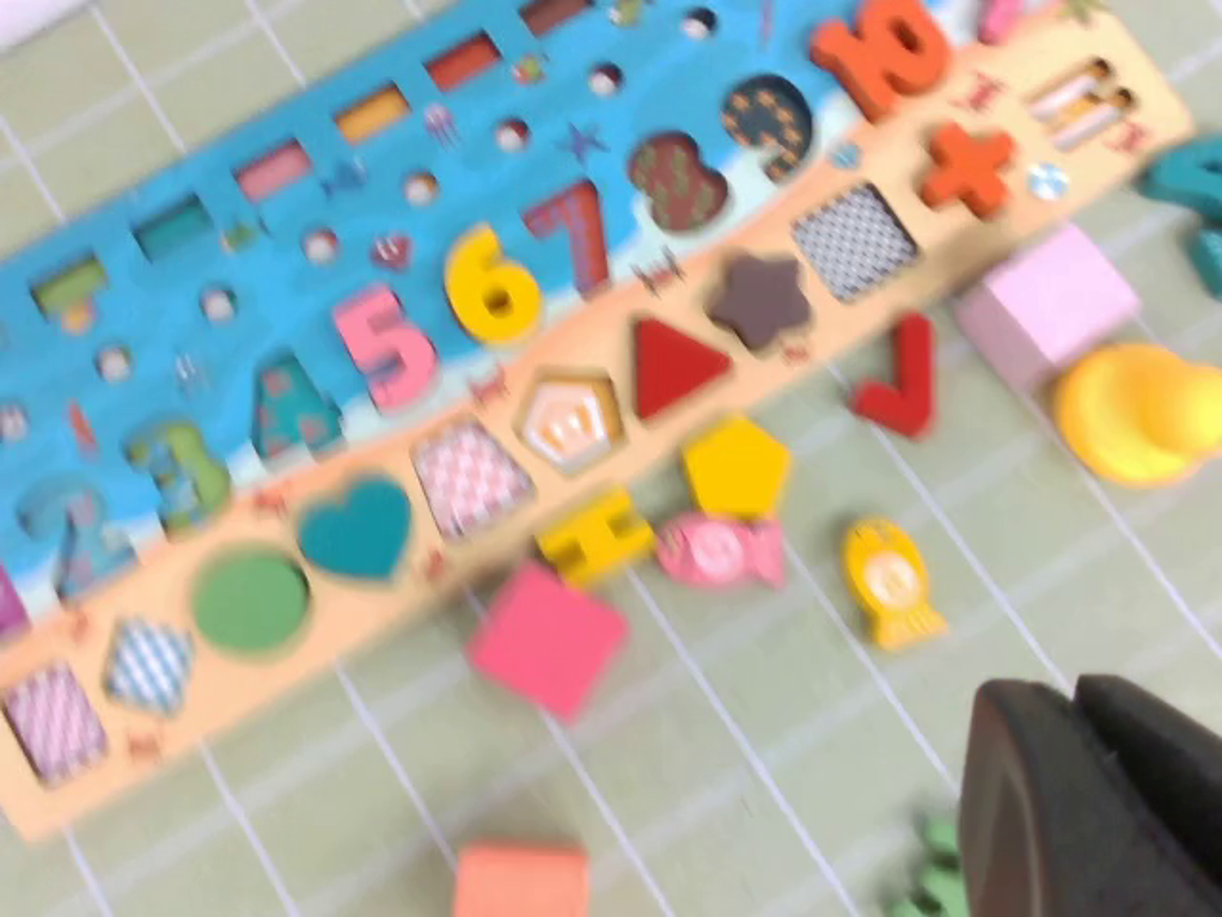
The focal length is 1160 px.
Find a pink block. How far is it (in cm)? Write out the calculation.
Position in the image: (1045, 306)
Endpoints: (1010, 262), (1083, 355)
Apparent span = √((1083 − 1010)² + (355 − 262)²) = 118 px
Physical span ≈ 3.8 cm
Depth = focal length × physical span ÷ apparent span = 1160 × 3.8 ÷ 118 = 37.4 cm
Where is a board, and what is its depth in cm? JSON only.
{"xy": [214, 516], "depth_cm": 39.0}
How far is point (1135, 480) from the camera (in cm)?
38.6
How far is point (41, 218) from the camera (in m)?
0.423
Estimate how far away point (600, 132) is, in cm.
42.9
